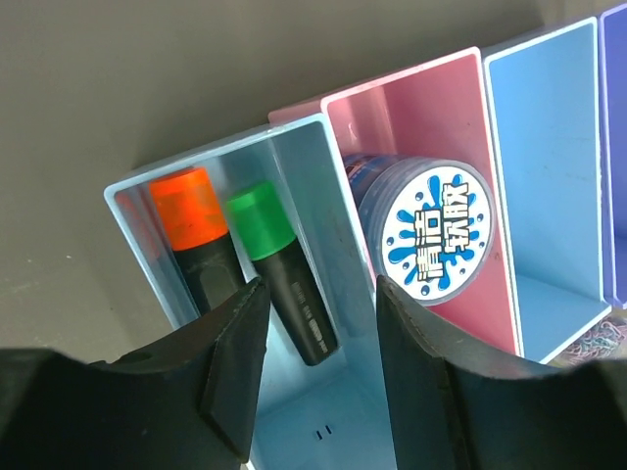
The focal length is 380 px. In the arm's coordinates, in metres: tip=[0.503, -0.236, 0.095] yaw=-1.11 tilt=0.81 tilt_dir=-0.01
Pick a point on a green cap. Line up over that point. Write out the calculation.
Green cap: pixel (256, 211)
Where the gripper would land: (281, 259)
Offset right in the picture ≈ -0.012 m
Offset up in the picture ≈ 0.025 m
Picture right, in the arm's axes = (cos(yaw), sin(yaw)) = (cos(-1.11), sin(-1.11)) = (0.445, -0.896)
Picture up, in the arm's axes = (-sin(yaw), cos(yaw)) = (0.896, 0.445)
Move = offset right × picture right + offset up × picture up = -0.012 × (0.445, -0.896) + 0.025 × (0.896, 0.445) = (0.017, 0.022) m
Target = tip + move = (0.503, -0.236) + (0.017, 0.022) = (0.520, -0.214) m
Distance to move = √(0.017² + 0.022²) = 0.028 m
Lined up to begin with (within 0.02 m)? 0.028 ≥ 0.02, so no
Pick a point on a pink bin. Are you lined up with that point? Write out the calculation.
Pink bin: pixel (425, 110)
Where the gripper would land: (281, 259)
Offset right in the picture ≈ 0.069 m
Offset up in the picture ≈ 0.074 m
Picture right, in the arm's axes = (cos(yaw), sin(yaw)) = (cos(-1.11), sin(-1.11)) = (0.445, -0.896)
Picture up, in the arm's axes = (-sin(yaw), cos(yaw)) = (0.896, 0.445)
Move = offset right × picture right + offset up × picture up = 0.069 × (0.445, -0.896) + 0.074 × (0.896, 0.445) = (0.097, -0.029) m
Target = tip + move = (0.503, -0.236) + (0.097, -0.029) = (0.600, -0.265) m
Distance to move = √(0.097² + (-0.029)²) = 0.101 m
Lined up (within 0.02 m)? 0.101 ≥ 0.02, so no
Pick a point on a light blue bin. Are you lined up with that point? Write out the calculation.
Light blue bin: pixel (541, 75)
Where the gripper would land: (281, 259)
Offset right in the picture ≈ 0.140 m
Offset up in the picture ≈ 0.095 m
Picture right, in the arm's axes = (cos(yaw), sin(yaw)) = (cos(-1.11), sin(-1.11)) = (0.445, -0.896)
Picture up, in the arm's axes = (-sin(yaw), cos(yaw)) = (0.896, 0.445)
Move = offset right × picture right + offset up × picture up = 0.140 × (0.445, -0.896) + 0.095 × (0.896, 0.445) = (0.147, -0.083) m
Target = tip + move = (0.503, -0.236) + (0.147, -0.083) = (0.650, -0.319) m
Distance to move = √(0.147² + (-0.083)²) = 0.169 m
Lined up (within 0.02 m)? 0.169 ≥ 0.02, so no
